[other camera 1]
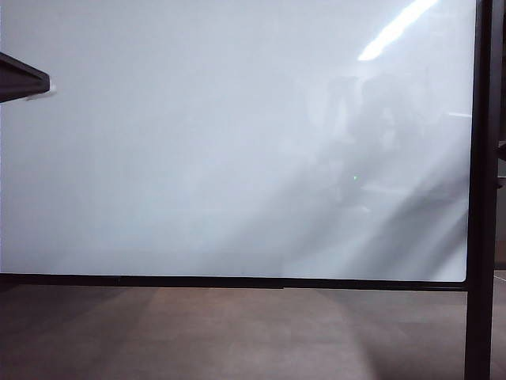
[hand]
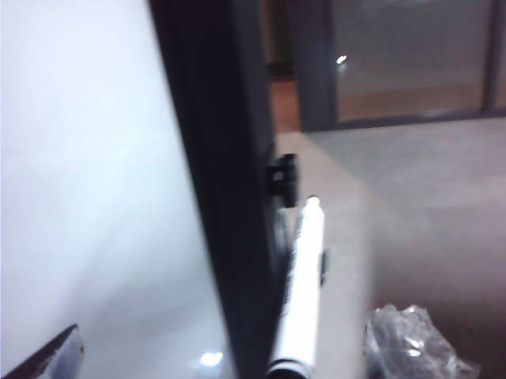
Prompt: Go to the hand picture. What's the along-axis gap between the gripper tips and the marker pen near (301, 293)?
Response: Along the tool axis, the marker pen near (301, 293) sits beyond the tool tip by 5.3 cm.

